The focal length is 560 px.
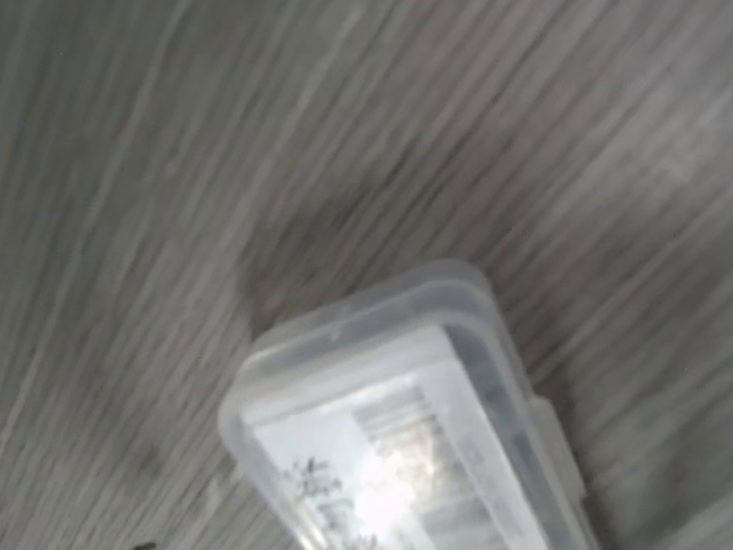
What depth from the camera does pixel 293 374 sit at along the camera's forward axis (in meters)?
0.075

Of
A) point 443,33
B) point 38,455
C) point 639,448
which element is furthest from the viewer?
point 38,455

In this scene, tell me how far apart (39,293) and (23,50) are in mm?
35

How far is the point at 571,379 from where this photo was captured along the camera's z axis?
0.276ft

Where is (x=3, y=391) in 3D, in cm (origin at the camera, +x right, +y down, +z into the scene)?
(-6.4, 2.0, 10.5)

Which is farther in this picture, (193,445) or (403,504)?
(193,445)

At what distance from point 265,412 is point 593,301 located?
4.7cm

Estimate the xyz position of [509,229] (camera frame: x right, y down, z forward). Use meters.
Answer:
(0.020, -0.006, 0.075)

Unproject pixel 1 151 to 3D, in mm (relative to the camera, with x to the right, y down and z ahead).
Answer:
(-51, -16, 83)

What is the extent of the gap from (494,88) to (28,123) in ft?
0.205

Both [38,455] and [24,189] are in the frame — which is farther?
[38,455]

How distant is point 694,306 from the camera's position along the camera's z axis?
0.247 feet

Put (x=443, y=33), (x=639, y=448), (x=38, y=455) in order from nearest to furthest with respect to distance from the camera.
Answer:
(x=443, y=33) → (x=639, y=448) → (x=38, y=455)

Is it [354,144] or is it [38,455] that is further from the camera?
[38,455]

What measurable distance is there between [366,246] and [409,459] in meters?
0.028

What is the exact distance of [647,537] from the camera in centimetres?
9.6

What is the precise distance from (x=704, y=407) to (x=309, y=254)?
0.063m

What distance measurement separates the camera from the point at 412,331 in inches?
2.70

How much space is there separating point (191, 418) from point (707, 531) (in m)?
0.092

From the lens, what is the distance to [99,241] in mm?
87

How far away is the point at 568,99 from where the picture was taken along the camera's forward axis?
0.067m

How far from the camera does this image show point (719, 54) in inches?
2.44

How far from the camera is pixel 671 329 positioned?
0.077 metres
